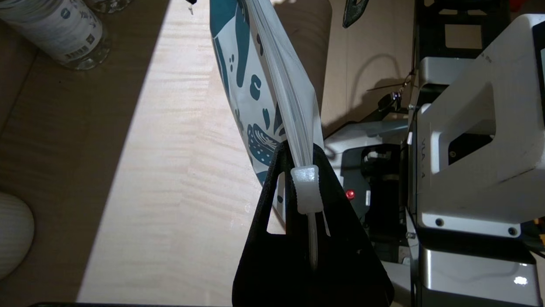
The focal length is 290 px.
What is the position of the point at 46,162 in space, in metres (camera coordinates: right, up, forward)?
(-0.250, -0.010, 0.313)

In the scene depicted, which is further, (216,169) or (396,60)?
(396,60)

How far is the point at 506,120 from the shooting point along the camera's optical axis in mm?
246

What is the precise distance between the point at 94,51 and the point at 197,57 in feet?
0.38

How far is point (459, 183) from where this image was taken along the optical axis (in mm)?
316

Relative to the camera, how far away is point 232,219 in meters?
0.28

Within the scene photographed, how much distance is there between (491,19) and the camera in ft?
1.63

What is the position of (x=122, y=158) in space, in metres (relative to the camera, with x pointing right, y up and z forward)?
(-0.164, -0.005, 0.310)

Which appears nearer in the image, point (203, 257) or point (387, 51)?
point (203, 257)

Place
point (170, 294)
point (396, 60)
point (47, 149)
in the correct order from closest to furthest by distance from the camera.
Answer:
1. point (170, 294)
2. point (47, 149)
3. point (396, 60)

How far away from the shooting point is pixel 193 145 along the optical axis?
0.31 m

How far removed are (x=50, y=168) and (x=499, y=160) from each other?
450 millimetres

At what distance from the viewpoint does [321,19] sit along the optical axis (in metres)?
0.36

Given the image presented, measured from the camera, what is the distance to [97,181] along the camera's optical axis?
303 mm

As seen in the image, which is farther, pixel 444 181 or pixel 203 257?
pixel 444 181

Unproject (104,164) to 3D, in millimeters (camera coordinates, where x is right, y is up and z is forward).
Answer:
(-183, -12, 309)

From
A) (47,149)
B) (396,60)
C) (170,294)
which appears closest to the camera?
(170,294)

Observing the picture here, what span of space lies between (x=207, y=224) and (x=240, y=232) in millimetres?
35

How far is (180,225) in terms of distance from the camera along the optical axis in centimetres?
28.5

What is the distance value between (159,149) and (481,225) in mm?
437

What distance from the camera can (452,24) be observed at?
1.645 ft

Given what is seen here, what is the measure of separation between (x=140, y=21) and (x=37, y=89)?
149mm

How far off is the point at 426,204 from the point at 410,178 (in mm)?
81
